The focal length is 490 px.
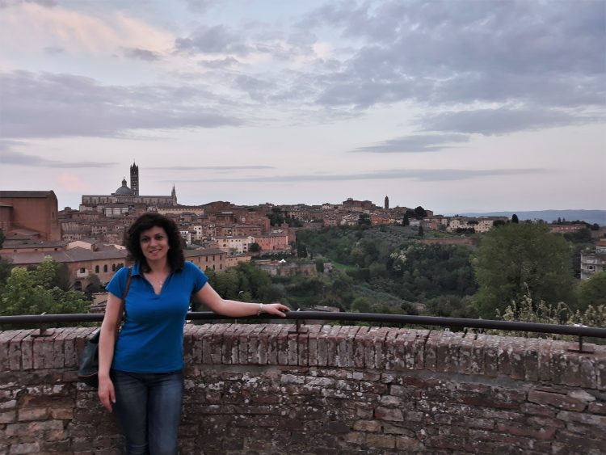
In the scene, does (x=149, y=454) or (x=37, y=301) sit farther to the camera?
(x=37, y=301)

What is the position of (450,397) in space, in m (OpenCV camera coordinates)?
(0.86, 0.98, 2.84)

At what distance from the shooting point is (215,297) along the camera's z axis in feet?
9.33

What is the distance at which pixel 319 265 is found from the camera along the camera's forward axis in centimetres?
7106

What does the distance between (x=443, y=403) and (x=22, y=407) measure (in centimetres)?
251

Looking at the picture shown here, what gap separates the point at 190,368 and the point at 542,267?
809 inches

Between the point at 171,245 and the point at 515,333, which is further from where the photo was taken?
the point at 515,333

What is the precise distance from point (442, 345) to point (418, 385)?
28cm

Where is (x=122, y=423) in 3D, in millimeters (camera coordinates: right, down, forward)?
(-965, 1045, 2619)

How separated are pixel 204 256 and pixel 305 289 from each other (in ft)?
57.4

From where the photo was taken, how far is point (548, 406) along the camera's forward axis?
2.70 m

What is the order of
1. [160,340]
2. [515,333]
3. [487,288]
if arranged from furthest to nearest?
[487,288]
[515,333]
[160,340]

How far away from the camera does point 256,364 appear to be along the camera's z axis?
302 cm

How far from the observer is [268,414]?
9.92 ft

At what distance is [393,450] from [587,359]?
1198 mm

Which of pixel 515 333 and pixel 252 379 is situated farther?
pixel 515 333

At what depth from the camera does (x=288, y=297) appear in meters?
50.7

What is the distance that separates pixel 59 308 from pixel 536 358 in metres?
23.8

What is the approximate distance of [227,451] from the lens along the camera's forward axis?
9.96ft

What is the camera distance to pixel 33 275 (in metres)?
23.5

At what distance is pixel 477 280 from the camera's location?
21.9 meters

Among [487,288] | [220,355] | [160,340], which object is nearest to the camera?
[160,340]

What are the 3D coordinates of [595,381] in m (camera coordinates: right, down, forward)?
(1.56, 0.82, 2.62)
